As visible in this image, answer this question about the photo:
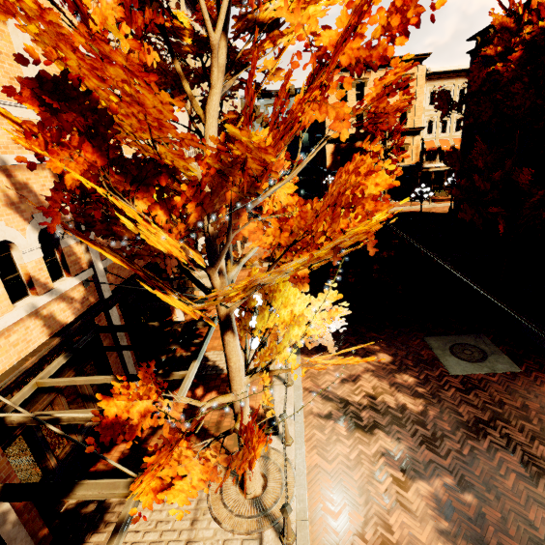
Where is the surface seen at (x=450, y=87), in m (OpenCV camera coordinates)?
(19.98, -20.62, 34.19)

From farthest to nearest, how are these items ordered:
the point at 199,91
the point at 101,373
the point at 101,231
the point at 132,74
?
1. the point at 199,91
2. the point at 101,373
3. the point at 101,231
4. the point at 132,74

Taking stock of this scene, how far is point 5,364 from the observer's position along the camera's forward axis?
208 inches

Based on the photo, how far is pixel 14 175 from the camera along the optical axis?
5.78 metres

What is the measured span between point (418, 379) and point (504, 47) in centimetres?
1166

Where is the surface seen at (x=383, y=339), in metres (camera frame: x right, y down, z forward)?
(4.03, 2.44, 10.99)

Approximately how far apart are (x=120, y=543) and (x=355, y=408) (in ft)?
20.8

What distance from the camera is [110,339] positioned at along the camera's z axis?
815 cm

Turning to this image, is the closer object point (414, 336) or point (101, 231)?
point (101, 231)

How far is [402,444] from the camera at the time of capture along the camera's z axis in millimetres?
7013

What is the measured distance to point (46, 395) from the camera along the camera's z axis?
6.28m

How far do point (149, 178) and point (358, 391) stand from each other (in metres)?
8.10

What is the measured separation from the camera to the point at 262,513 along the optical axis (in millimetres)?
5847

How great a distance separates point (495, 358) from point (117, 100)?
1146 cm

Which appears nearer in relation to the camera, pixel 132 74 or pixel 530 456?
pixel 132 74

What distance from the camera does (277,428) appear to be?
7485 mm

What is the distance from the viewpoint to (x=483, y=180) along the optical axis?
11.0m

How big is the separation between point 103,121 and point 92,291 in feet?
20.3

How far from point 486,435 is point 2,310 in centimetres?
1019

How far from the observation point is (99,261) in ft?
25.3

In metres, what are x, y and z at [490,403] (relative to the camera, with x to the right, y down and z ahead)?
(5.73, 3.44, 7.83)

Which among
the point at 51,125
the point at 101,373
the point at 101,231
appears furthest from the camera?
the point at 101,373

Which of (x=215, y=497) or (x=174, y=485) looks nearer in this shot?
(x=174, y=485)
